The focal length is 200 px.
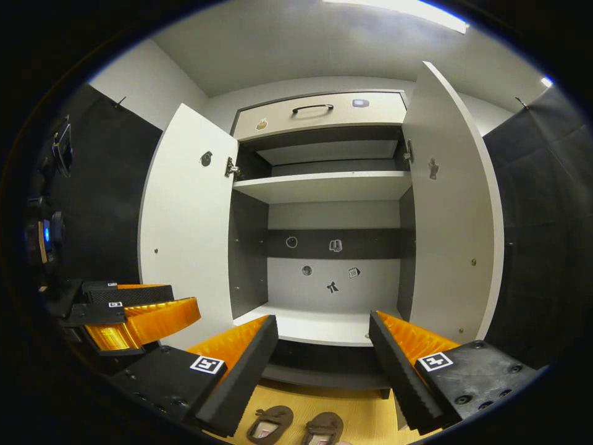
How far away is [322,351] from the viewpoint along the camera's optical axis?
0.548 meters

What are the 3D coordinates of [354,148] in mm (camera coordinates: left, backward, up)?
(-190, -598, 285)

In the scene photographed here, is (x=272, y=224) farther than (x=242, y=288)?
Yes

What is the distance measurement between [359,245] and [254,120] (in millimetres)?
594

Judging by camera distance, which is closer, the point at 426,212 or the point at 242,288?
the point at 426,212

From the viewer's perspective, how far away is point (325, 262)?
695 millimetres

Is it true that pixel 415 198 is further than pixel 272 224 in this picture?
No

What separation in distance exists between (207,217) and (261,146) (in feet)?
1.036

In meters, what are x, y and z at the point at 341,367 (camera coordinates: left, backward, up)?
(-0.123, -0.437, -0.509)

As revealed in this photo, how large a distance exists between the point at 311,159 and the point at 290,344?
80.8 cm

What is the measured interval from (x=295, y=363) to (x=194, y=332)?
34.9cm

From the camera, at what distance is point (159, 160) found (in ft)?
0.962

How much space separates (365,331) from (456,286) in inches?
13.88

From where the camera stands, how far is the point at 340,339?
0.406 meters

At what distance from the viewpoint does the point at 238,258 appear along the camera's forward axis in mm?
569

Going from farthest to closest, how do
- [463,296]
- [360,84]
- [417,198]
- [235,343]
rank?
[360,84], [417,198], [463,296], [235,343]

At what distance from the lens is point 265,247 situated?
2.480 ft

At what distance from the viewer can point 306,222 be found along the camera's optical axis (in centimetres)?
74.2

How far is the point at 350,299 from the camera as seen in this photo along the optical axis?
64.2cm

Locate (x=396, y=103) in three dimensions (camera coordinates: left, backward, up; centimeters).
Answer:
(-26.6, -40.2, 38.7)

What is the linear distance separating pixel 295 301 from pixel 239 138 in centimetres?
68.3

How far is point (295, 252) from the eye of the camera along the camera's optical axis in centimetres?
73.7

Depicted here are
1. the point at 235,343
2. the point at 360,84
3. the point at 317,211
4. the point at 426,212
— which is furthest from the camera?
the point at 360,84
